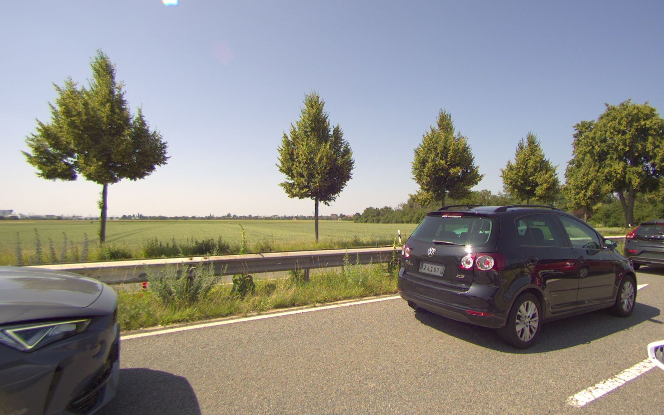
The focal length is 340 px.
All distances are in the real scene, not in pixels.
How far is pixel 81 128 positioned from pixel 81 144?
28.6 inches

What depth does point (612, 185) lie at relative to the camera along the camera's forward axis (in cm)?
4769

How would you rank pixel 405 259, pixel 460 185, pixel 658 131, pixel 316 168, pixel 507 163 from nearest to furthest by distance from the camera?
pixel 405 259
pixel 316 168
pixel 460 185
pixel 507 163
pixel 658 131

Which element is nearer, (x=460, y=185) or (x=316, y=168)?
(x=316, y=168)

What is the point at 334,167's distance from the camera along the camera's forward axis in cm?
2385

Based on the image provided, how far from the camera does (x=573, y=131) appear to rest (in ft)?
165

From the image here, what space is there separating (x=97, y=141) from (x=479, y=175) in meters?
26.0

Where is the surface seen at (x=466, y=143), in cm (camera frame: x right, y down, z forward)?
(1104, -541, 2858)

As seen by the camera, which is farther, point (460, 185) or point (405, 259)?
point (460, 185)

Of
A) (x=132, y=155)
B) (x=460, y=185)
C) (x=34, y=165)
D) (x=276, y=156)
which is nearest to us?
(x=34, y=165)

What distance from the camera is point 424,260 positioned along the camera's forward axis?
13.8 ft

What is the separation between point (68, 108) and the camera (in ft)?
51.1

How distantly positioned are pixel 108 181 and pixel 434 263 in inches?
682

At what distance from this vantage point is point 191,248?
16811 millimetres

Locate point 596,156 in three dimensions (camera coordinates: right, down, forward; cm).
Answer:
(3645, -713, 4746)

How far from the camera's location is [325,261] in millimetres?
6389

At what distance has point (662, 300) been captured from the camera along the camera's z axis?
5917mm

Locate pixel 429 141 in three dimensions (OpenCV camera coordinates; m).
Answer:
(8.08, -5.59, 28.98)

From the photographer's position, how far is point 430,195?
2920cm

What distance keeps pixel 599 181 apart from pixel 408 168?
3251cm

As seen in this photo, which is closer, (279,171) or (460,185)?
(279,171)

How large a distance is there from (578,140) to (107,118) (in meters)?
55.3

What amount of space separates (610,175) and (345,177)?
134ft
